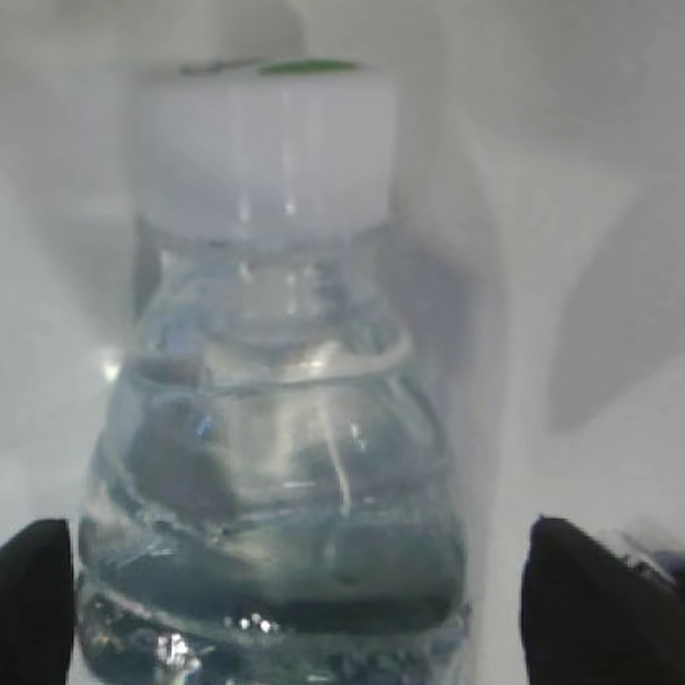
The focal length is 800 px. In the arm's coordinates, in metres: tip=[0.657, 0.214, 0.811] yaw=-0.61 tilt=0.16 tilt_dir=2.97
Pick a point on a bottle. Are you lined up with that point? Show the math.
Bottle: at (270, 592)
Spot straight below the gripper: (306, 538)
Offset right in the image ~ -0.006 m
Offset up in the image ~ -0.008 m
Image right, in the arm's axes = (cos(yaw), sin(yaw)) = (cos(-0.61), sin(-0.61)) = (0.820, -0.573)
Image up, in the arm's axes = (-sin(yaw), cos(yaw)) = (0.573, 0.820)
Move = offset right * image right + offset up * image up = -0.006 * (0.820, -0.573) + (-0.008) * (0.573, 0.820) = (-0.010, -0.003) m
Target = tip + move = (0.657, 0.214) + (-0.010, -0.003) = (0.647, 0.211) m
Distance to move = sqrt((-0.010)**2 + (-0.003)**2) = 0.010 m
Lined up (within 0.02 m)? 0.010 < 0.02, so yes
